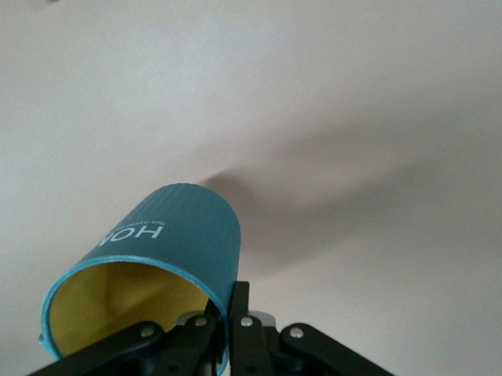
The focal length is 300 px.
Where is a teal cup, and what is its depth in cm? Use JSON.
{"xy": [168, 258], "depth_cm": 12.0}
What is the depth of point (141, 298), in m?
0.185
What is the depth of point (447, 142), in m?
0.248
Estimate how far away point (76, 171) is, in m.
0.279
